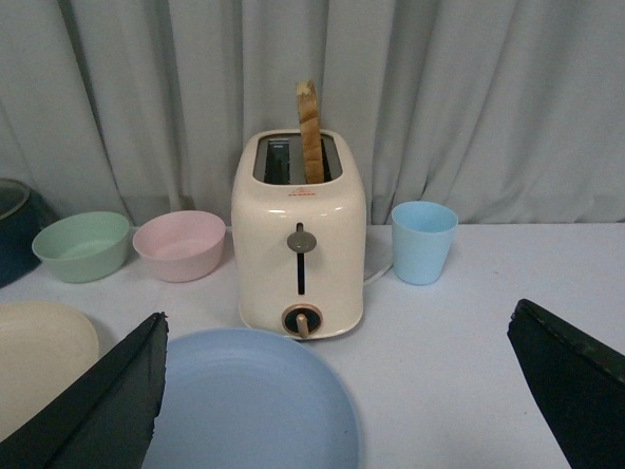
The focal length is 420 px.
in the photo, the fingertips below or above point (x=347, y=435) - above
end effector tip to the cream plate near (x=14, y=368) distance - 0.438 m
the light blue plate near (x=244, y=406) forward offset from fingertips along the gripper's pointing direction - 0.165 m
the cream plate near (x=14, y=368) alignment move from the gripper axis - left by 0.281 m, down by 0.265 m
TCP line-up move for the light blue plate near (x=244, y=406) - left by 0.047 m, down by 0.261 m
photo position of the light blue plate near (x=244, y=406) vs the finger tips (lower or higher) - lower
